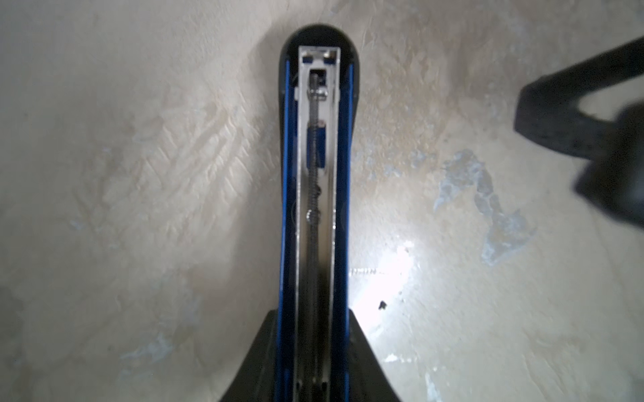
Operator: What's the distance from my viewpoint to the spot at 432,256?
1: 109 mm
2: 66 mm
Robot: 1: 109 mm
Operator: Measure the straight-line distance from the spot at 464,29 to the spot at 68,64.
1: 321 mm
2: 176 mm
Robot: 2: 176 mm
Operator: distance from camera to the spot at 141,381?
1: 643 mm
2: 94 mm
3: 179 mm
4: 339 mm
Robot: 2: 94 mm
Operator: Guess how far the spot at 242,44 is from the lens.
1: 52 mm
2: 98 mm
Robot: 2: 98 mm
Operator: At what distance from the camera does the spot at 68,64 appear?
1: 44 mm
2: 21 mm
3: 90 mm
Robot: 3: 90 mm
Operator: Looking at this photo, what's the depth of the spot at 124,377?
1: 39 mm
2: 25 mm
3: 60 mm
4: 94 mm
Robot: 4: 94 mm
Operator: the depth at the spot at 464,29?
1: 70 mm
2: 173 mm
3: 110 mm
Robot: 3: 110 mm
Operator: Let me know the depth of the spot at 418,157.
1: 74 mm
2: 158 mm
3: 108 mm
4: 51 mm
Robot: 3: 108 mm
